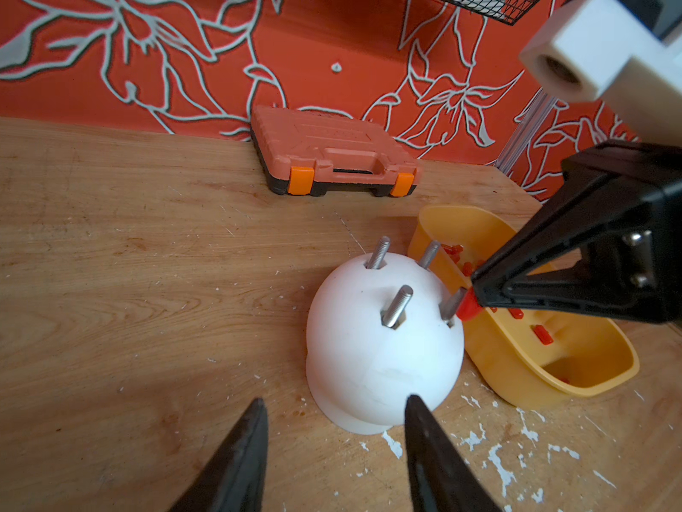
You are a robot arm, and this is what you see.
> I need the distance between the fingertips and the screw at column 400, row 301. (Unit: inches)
3.2in.
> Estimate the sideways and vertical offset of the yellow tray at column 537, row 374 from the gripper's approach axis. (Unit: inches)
Right 6.6in, down 4.2in.
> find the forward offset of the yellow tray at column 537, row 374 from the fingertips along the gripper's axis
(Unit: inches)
4.1in.
